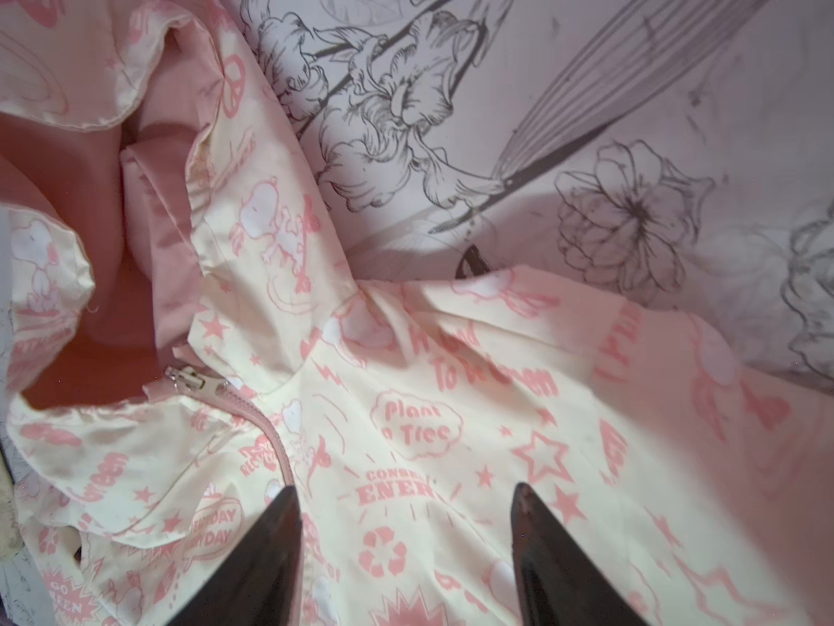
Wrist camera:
(1) Operator question: is the zipper near (209, 389) on the right of the gripper? (yes/no)
Solution: no
(2) Is the gripper going to be short of the zipper near (209, 389) even after moving 20 centimeters in the direction it points? (yes/no)
Solution: no
